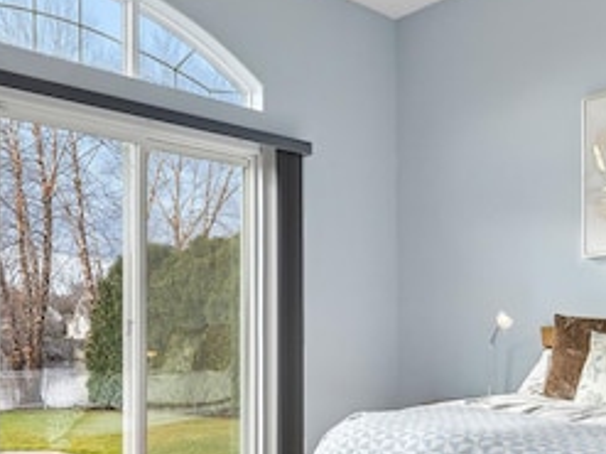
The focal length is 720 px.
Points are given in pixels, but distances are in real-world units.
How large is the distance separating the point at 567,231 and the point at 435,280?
1052 millimetres

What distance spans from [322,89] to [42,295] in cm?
241

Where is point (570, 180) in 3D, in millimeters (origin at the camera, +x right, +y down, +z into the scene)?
(1620, -256, 4444)

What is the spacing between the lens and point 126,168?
13.5 ft

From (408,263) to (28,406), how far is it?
2.89 m

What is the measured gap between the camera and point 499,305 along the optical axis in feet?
15.4

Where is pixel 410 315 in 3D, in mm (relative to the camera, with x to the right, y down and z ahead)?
(798, 673, 5278)

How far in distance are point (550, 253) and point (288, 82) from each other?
6.60ft

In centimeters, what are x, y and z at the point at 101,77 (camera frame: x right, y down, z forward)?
(-106, -76, 399)

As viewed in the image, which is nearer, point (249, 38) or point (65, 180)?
point (65, 180)

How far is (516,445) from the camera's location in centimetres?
233

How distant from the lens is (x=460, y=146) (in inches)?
202

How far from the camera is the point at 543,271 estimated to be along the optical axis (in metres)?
4.49

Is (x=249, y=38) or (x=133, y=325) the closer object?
(x=133, y=325)

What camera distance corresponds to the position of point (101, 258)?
3936 mm

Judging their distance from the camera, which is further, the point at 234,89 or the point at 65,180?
the point at 234,89

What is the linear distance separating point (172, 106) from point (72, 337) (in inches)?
56.4

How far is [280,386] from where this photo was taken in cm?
451

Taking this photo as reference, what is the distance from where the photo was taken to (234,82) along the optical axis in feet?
15.6

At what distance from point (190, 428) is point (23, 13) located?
240 cm

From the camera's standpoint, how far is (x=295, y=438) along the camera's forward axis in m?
4.47
